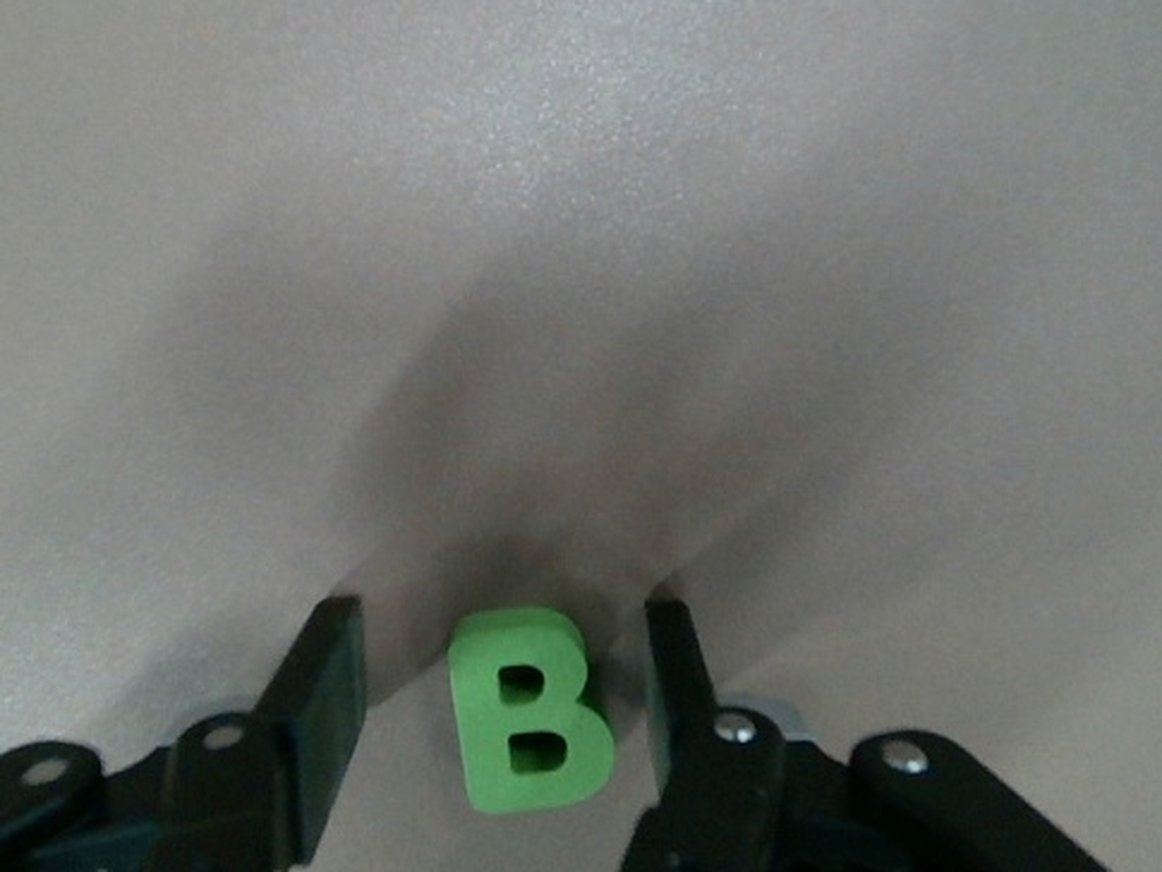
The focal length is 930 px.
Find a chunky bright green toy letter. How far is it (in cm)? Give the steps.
Pixel: (537, 751)
Endpoints: (516, 610), (546, 806)
Apparent span = sqrt((546 - 516)**2 + (806 - 610)**2) = 198 px
True span ~ 3.2 cm
Depth = focal length * true span / apparent span = 930 * 3.2 / 198 = 15.0 cm
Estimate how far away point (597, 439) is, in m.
0.15
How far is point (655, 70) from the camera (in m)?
0.15
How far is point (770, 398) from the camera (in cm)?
15.1
